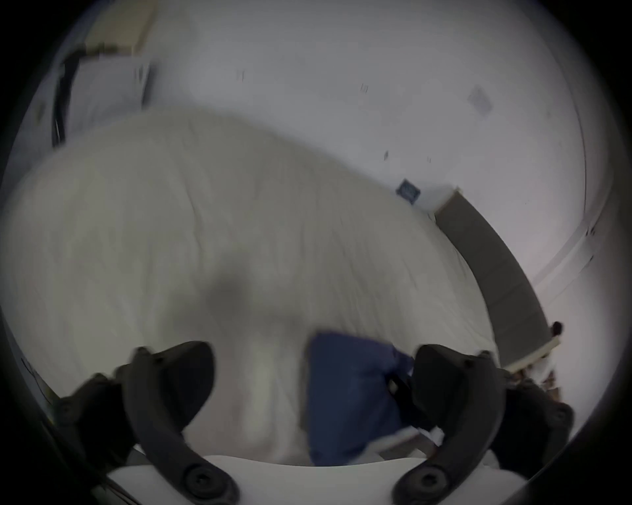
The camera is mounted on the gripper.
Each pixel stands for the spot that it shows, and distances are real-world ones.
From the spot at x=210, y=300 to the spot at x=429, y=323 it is 19 inches.
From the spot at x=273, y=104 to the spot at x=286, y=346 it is 44 inches.
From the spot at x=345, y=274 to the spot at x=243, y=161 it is 15 inches.
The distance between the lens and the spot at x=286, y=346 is 9 inches.
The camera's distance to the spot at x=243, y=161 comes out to 17 inches.
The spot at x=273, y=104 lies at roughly 31 inches from the camera.
